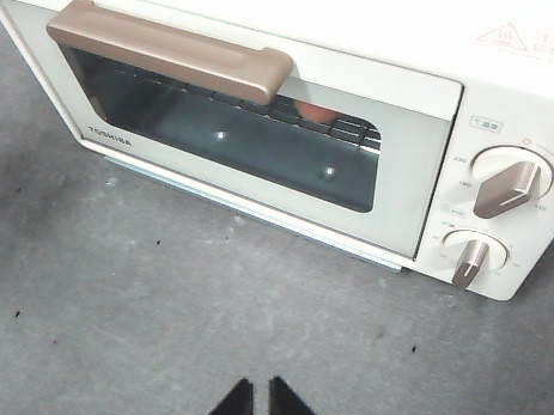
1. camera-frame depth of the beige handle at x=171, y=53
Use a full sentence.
The depth of the beige handle at x=171, y=53 is 268 millimetres.
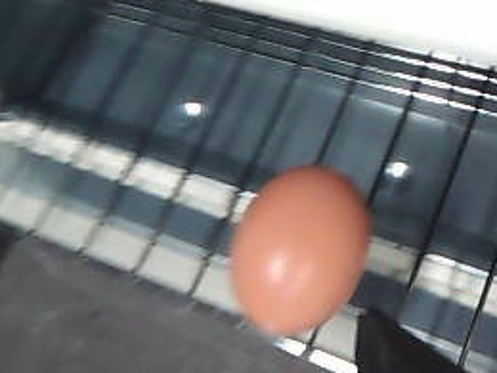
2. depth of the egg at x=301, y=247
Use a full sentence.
The depth of the egg at x=301, y=247 is 282 millimetres.
